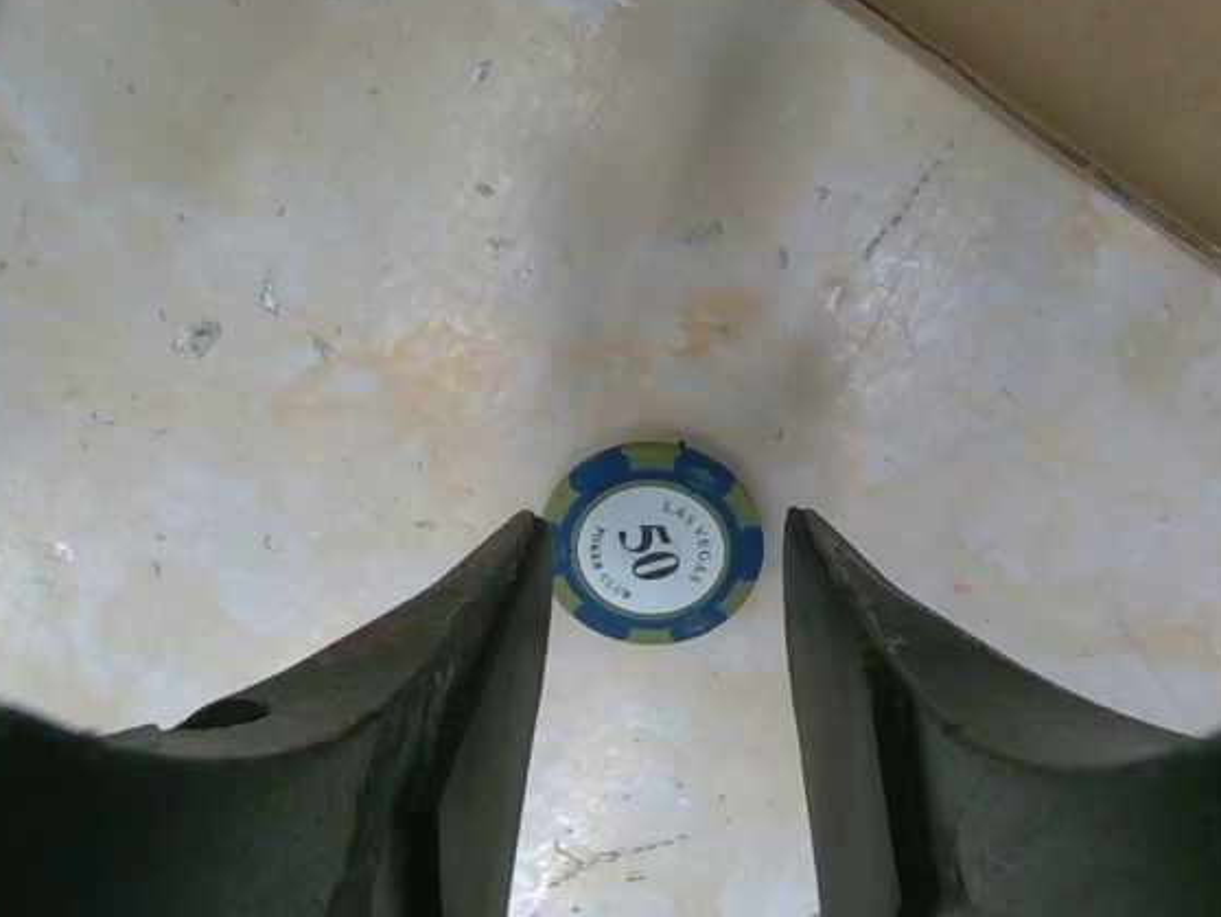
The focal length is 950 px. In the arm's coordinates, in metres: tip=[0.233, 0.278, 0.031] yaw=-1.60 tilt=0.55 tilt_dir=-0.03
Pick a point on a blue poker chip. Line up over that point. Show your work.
Blue poker chip: pixel (655, 521)
Spot straight below the gripper: (668, 493)
Offset right in the picture ≈ -0.002 m
Offset up in the picture ≈ -0.006 m
Picture right, in the arm's axes = (cos(yaw), sin(yaw)) = (cos(-1.60), sin(-1.60)) = (-0.029, -1.000)
Picture up, in the arm's axes = (-sin(yaw), cos(yaw)) = (1.000, -0.029)
Move = offset right × picture right + offset up × picture up = -0.002 × (-0.029, -1.000) + (-0.006) × (1.000, -0.029) = (-0.006, 0.002) m
New position = tip + move = (0.233, 0.278) + (-0.006, 0.002) = (0.227, 0.280) m
Length of the move = √((-0.006)² + 0.002²) = 0.006 m
Lined up already (within 0.02 m)? 0.006 < 0.02, so yes
